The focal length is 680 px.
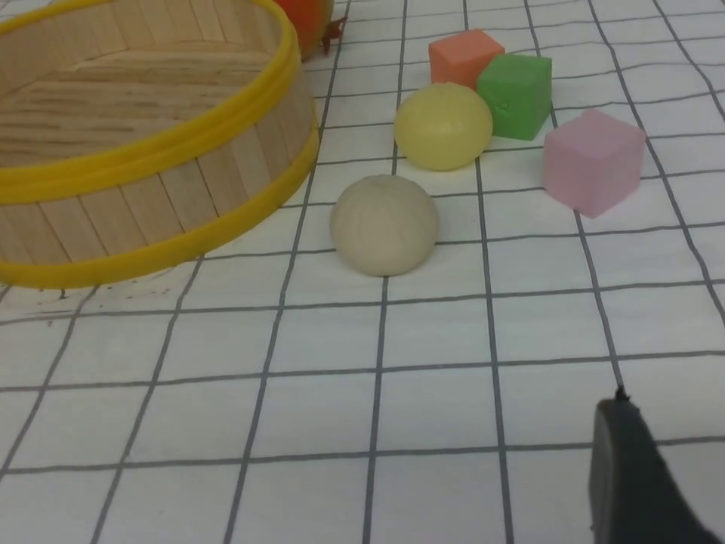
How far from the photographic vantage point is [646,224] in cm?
31.8

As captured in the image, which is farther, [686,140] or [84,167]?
[686,140]

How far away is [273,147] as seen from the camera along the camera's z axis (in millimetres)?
364

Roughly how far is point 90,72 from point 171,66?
5.5 cm

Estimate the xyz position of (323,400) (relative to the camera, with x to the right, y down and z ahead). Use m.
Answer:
(-0.015, 0.052, 0.276)

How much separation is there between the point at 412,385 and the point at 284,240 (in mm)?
120

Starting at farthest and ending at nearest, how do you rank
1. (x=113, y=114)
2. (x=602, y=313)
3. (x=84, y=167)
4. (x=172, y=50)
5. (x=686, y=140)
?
1. (x=172, y=50)
2. (x=113, y=114)
3. (x=686, y=140)
4. (x=84, y=167)
5. (x=602, y=313)

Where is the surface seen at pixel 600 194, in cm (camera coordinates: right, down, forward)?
(11.5, -3.7, 32.2)

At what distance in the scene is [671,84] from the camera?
1.324 feet

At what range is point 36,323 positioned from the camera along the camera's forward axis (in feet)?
1.17

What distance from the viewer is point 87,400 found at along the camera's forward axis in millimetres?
308

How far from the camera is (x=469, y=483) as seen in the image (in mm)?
238

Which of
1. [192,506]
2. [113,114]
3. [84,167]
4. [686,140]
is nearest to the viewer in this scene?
[192,506]

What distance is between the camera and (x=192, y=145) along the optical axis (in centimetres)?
32.8

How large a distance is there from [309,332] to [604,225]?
150mm

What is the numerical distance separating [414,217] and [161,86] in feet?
0.72

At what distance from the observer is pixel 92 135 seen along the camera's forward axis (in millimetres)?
412

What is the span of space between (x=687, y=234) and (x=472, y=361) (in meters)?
0.12

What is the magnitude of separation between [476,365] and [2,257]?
9.41 inches

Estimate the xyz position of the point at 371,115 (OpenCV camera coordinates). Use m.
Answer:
(0.006, -0.099, 0.434)

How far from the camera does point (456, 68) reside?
0.40m

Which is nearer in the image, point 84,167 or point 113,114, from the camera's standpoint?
point 84,167

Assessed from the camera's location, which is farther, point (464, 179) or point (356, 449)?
point (464, 179)
